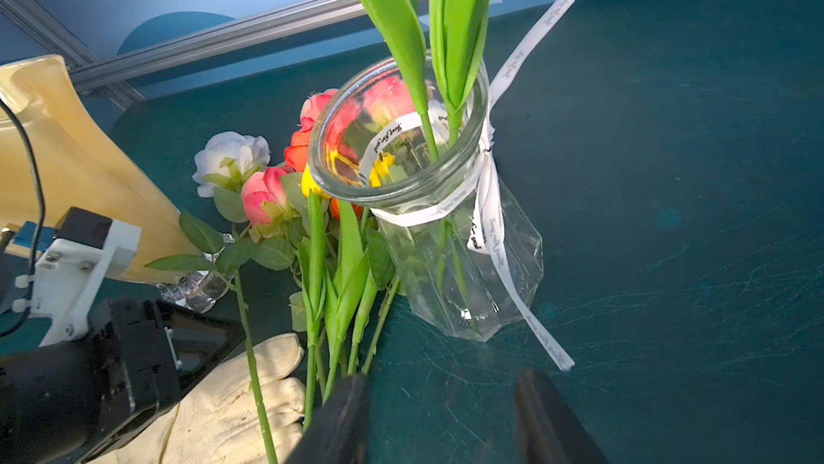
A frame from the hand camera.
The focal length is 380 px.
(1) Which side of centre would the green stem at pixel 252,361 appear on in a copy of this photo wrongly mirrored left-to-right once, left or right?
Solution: right
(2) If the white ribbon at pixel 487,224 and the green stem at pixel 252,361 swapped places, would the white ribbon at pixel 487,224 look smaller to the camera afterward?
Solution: yes
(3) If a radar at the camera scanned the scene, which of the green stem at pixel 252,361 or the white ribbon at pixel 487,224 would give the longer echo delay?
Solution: the green stem
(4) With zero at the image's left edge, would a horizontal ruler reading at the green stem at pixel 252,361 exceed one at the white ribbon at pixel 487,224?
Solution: no
